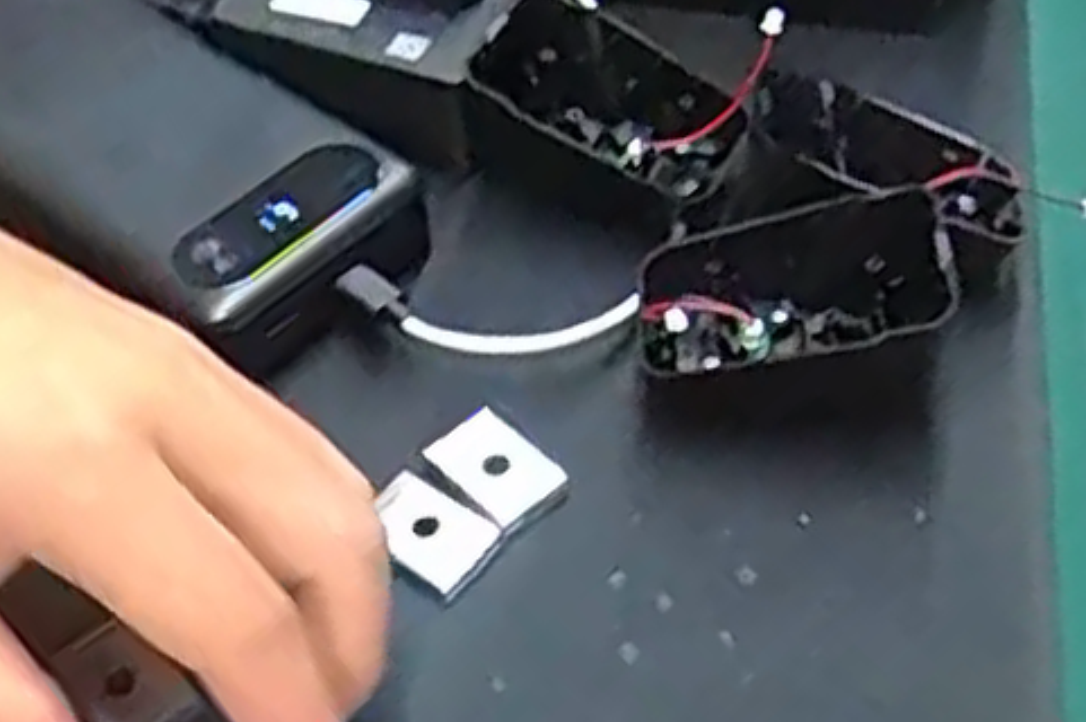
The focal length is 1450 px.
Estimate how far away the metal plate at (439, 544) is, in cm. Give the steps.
Endpoints: (377, 497), (483, 568)
True size ≈ 2.8 cm
Size in the image = √((483 - 377)² + (568 - 497)²) = 128 px
Distance from the camera = focal length · true size / size in the image = 1450 · 2.8 / 128 = 31.7 cm
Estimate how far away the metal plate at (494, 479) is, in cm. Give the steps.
Endpoints: (451, 429), (547, 510)
True size ≈ 2.8 cm
Size in the image = √((547 - 451)² + (510 - 429)²) = 126 px
Distance from the camera = focal length · true size / size in the image = 1450 · 2.8 / 126 = 32.2 cm
